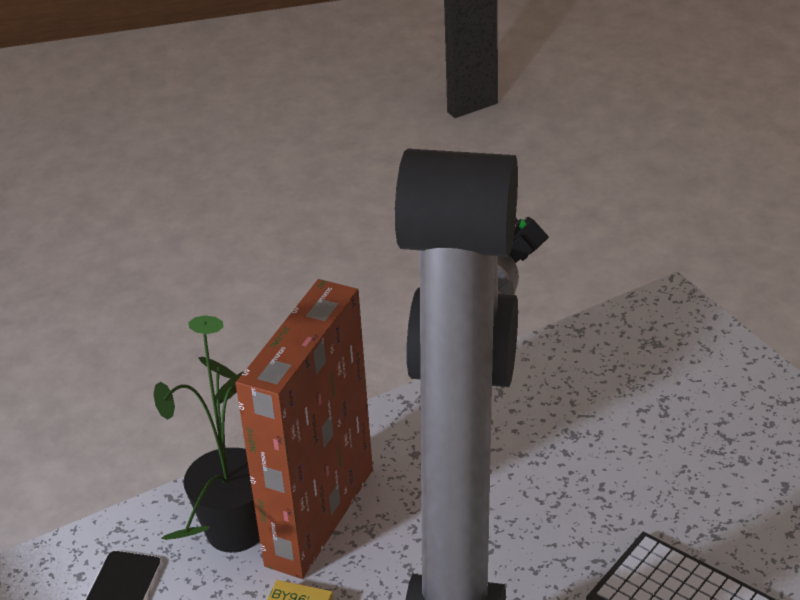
> I need the actual distance from the point at [304, 327] to the box at [307, 426], not the on-screen one.
Just about 0.12 meters.
> how about the box at [307, 426], is it farther than 0.8 meters from the camera
(yes/no)
yes
> The point at [304, 327] or the point at [99, 378]: which one is nearer the camera?
The point at [304, 327], it seems.
